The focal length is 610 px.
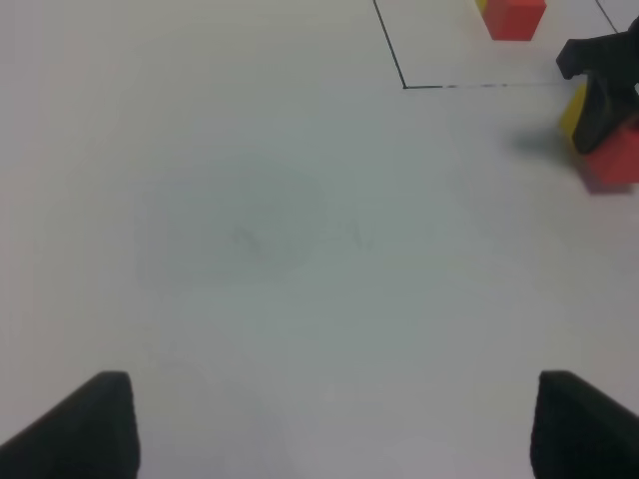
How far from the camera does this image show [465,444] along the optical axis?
0.357 m

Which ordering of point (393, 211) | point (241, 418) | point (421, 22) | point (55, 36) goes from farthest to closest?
point (421, 22), point (55, 36), point (393, 211), point (241, 418)

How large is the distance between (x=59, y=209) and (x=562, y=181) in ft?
1.242

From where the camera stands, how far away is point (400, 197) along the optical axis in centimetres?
46.0

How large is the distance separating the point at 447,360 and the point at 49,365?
0.243 metres

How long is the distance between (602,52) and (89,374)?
38.3cm

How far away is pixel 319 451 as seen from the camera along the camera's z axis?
348mm

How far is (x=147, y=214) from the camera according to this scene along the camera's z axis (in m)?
0.433

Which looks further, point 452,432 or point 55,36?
point 55,36

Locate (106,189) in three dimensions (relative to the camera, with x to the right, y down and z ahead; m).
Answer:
(-0.154, -0.034, 0.443)

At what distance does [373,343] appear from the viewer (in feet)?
1.275

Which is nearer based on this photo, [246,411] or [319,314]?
[246,411]

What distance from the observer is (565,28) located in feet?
1.975

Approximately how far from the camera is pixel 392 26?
1.902 feet

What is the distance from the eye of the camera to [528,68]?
0.561 metres

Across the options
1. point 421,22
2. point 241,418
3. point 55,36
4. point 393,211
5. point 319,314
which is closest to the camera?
point 241,418

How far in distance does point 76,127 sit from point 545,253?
36.6 cm

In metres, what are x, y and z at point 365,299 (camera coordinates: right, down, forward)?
(0.032, 0.043, 0.407)

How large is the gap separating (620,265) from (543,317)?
0.079 metres

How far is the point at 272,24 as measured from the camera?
567mm

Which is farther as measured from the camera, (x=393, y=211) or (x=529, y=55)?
(x=529, y=55)

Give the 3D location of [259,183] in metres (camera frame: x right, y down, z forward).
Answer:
(-0.045, -0.040, 0.457)

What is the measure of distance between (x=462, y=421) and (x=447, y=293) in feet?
0.285
